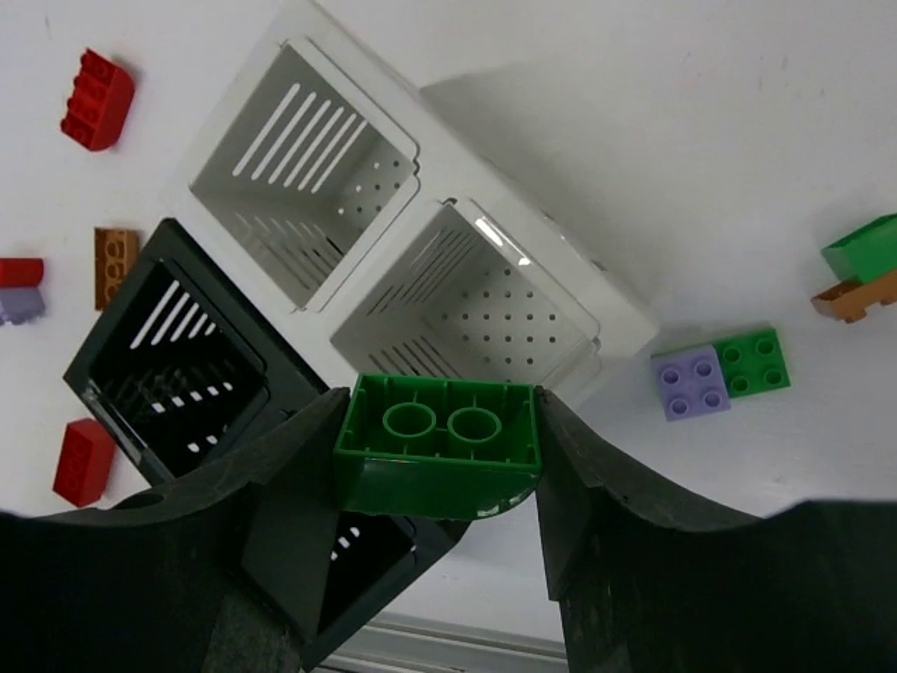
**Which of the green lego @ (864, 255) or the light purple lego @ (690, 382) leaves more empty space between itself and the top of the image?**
the light purple lego

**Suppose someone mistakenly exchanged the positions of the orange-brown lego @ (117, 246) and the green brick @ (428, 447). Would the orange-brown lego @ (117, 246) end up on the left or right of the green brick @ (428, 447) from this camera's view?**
right

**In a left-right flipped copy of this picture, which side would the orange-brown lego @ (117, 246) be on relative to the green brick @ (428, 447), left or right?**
right

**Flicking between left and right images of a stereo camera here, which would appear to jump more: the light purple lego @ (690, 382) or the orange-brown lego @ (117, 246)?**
the light purple lego

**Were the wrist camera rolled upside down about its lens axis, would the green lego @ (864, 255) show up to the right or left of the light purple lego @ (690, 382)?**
left

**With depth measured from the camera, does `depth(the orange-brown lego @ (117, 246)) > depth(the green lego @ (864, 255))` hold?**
yes

